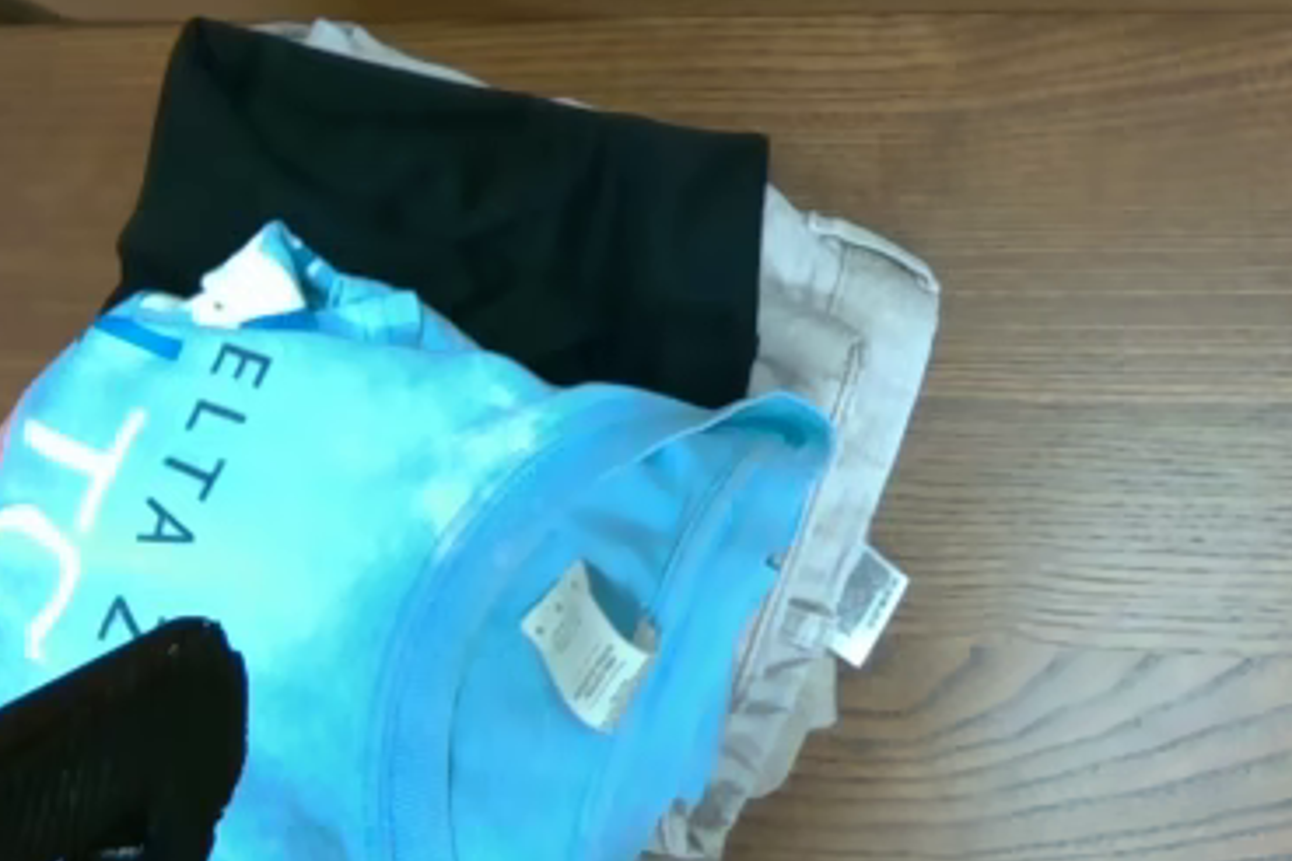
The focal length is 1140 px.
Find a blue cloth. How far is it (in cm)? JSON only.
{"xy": [302, 474], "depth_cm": 28.9}
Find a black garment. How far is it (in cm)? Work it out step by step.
Pixel: (565, 222)
Edges: (150, 157), (755, 273)
Span in the image = √((755 - 150)² + (273 - 157)²) = 616 px
Physical span ≈ 18.7 cm
Depth = focal length · physical span / span in the image = 1140 · 18.7 / 616 = 34.6 cm
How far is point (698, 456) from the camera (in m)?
0.312
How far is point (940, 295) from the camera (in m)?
0.450
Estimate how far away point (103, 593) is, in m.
0.283
